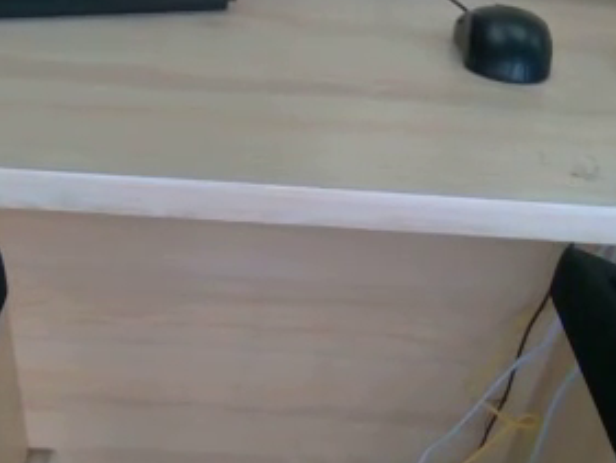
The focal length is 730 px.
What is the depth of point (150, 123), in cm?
34.5
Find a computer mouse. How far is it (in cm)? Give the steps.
Position in the image: (503, 40)
Opposite edges: (457, 43), (551, 43)
Span in the image = 551 - 457 = 94 px
Actual span ~ 5.5 cm
Depth = focal length * actual span / span in the image = 730 * 5.5 / 94 = 42.7 cm
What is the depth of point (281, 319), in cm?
96.8
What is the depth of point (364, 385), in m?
1.039
